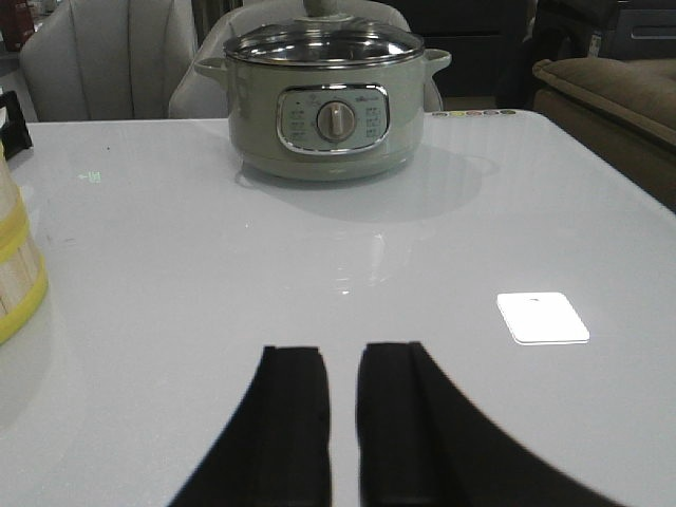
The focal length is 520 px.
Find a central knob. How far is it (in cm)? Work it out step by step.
Location: (336, 124)
Endpoints: (336, 101), (336, 141)
Size in the image = 141 − 101 = 40 px
Real size ≈ 4.0 cm
Depth = focal length × real size ÷ size in the image = 520 × 4.0 ÷ 40 = 52.0 cm
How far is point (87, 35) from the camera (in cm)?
140.6
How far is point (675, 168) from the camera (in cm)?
109.3
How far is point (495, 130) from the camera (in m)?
0.786
